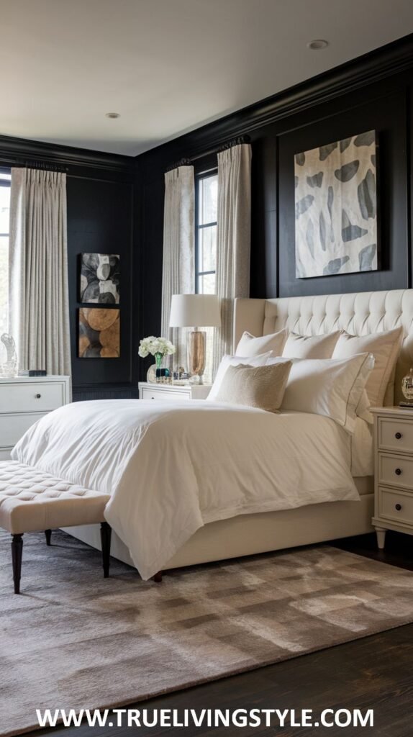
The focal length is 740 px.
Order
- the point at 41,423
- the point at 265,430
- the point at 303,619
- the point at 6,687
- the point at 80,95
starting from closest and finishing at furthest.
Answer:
the point at 6,687 → the point at 303,619 → the point at 265,430 → the point at 41,423 → the point at 80,95

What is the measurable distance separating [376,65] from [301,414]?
2336 millimetres

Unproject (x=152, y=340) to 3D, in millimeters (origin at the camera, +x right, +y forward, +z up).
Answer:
(-458, 6301, 237)

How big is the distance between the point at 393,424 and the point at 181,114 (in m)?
3.34

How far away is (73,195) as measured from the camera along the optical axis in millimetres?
7008

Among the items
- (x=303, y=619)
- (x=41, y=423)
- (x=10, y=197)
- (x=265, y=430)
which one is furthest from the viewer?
(x=10, y=197)

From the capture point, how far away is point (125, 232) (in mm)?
7320

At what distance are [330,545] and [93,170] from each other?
15.0 ft

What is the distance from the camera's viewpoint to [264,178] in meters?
5.76

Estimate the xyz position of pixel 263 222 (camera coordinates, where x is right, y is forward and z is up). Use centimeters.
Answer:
(45, 578, 114)

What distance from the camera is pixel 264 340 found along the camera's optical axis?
504 centimetres

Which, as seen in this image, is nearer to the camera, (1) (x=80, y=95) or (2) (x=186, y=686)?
(2) (x=186, y=686)

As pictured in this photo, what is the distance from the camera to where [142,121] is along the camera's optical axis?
6.18m

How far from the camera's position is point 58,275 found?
680 centimetres

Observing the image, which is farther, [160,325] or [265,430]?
[160,325]

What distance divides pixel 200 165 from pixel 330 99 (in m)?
1.65

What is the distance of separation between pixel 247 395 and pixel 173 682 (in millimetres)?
2040

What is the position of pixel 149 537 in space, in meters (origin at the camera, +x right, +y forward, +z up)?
(-0.25, 3.26, -0.75)

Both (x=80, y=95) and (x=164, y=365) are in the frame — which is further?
(x=164, y=365)

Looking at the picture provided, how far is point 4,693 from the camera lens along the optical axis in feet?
7.29

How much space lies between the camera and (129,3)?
13.1 ft

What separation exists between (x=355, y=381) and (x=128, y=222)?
3.96 meters

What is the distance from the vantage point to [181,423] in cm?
351
